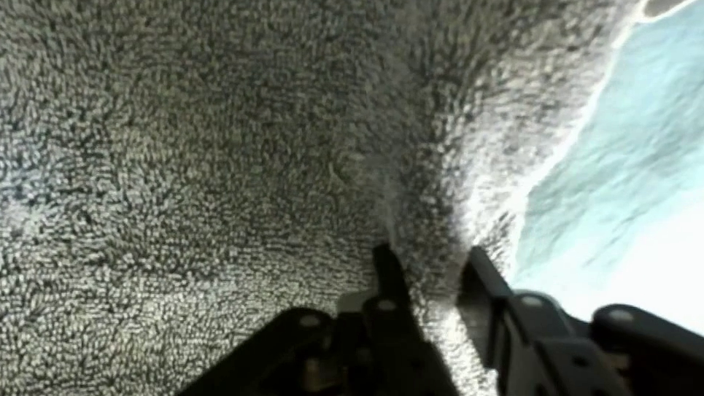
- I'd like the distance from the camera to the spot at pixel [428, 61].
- 13.8 cm
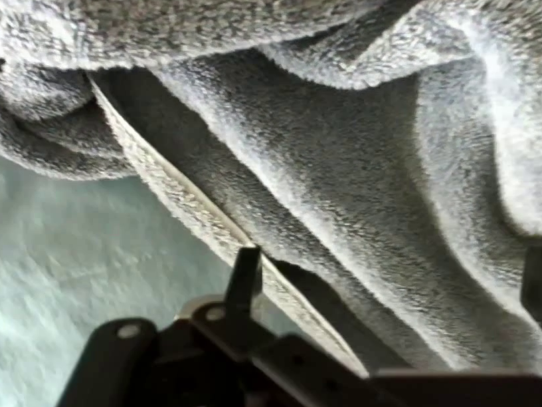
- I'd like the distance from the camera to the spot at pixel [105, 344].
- 10.6 cm
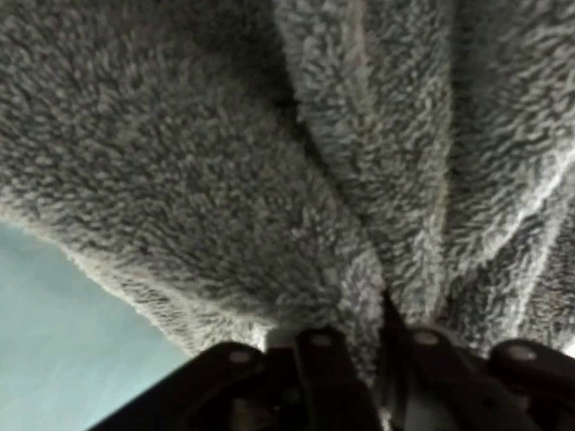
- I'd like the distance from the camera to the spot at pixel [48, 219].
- 12.1 cm
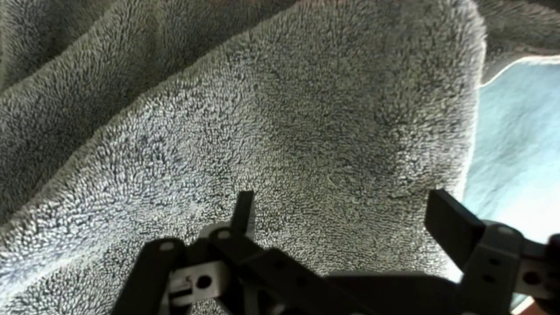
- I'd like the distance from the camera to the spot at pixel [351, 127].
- 18.1 cm
